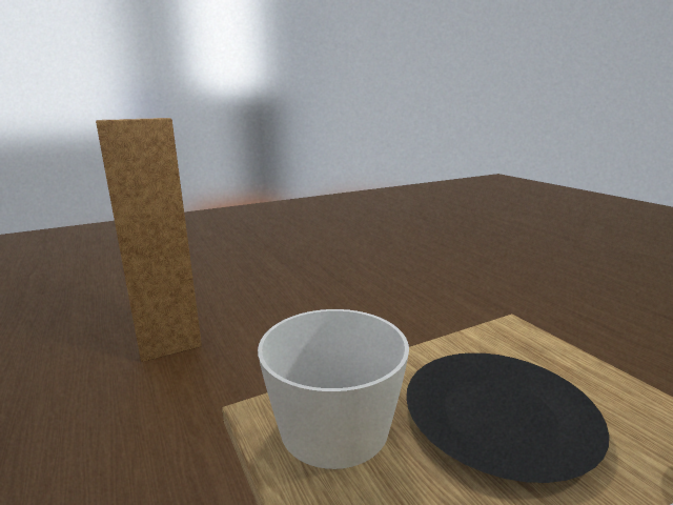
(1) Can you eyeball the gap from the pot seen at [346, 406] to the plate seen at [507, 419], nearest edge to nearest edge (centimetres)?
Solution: around 2.4 cm
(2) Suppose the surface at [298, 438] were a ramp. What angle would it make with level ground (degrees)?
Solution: around 80 deg
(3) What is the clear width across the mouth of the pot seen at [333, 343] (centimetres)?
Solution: around 16.9 cm
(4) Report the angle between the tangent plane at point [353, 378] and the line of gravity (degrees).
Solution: around 10 deg
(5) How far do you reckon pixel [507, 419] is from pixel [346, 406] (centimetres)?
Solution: around 24.9 cm
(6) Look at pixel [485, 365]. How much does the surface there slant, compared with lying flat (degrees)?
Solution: around 13 deg
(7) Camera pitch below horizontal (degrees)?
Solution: around 20 deg
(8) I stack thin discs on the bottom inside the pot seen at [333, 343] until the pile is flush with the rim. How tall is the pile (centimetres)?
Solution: around 11.7 cm
